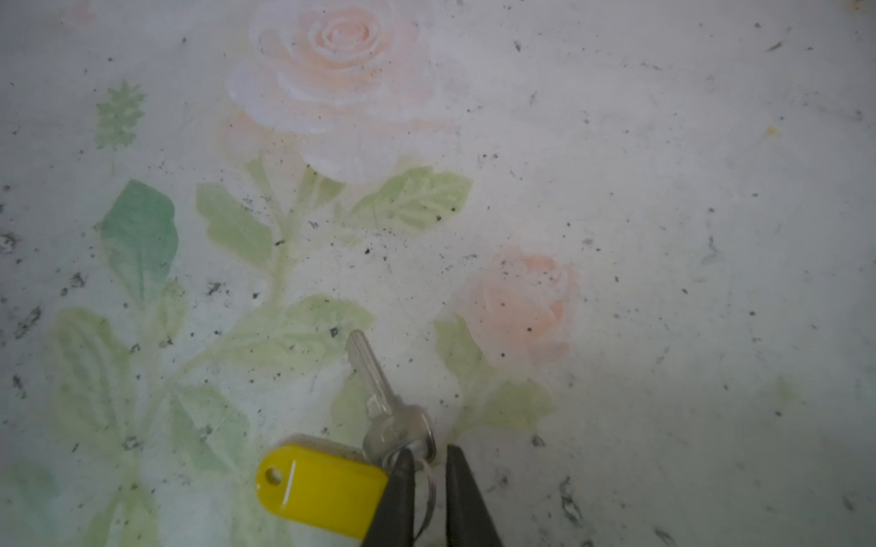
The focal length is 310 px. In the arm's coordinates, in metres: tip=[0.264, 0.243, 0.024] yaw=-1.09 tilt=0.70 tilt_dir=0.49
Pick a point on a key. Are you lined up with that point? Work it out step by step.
Key: pixel (379, 393)
Going straight down, the gripper lands at: (426, 450)
Error right in the picture ≈ -0.018 m
Error up in the picture ≈ 0.018 m
Picture right, in the arm's axes = (cos(yaw), sin(yaw)) = (cos(-1.09), sin(-1.09)) = (0.462, -0.887)
Picture up, in the arm's axes = (-sin(yaw), cos(yaw)) = (0.887, 0.462)
Move = error right · picture right + error up · picture up = -0.018 · (0.462, -0.887) + 0.018 · (0.887, 0.462) = (0.008, 0.024) m
Goal = tip + move = (0.264, 0.243) + (0.008, 0.024) = (0.272, 0.267) m
Length of the move = √(0.008² + 0.024²) = 0.025 m
Lined up (within 0.02 m)? 0.025 ≥ 0.02, so no
